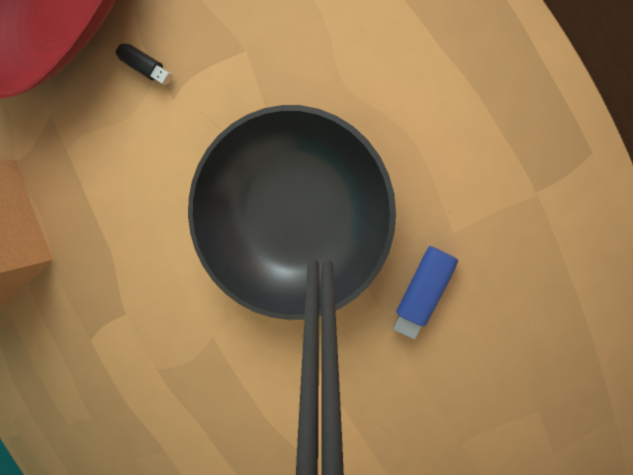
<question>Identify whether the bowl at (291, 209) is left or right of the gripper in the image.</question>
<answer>left</answer>
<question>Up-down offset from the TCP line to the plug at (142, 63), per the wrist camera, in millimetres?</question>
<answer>74 up</answer>
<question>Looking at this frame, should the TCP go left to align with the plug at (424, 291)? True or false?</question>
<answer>False</answer>
